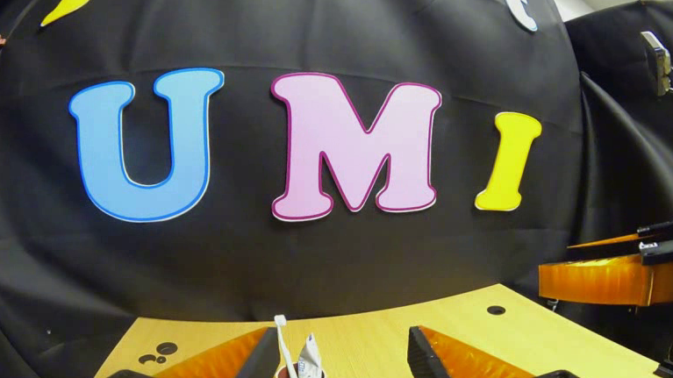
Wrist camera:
[request] Give me the range from the camera to the spot at (540,313).
[reply] 56.6 cm
[request] What is the distance between the camera and the spot at (208,174)?
[reply] 47.8 cm
[request] Which is the closer of the two, the spot at (206,130) or the spot at (436,122)?
[reply] the spot at (206,130)
[request] How far does the spot at (260,253) lie from the point of view of this shot?
[reply] 55.5 cm
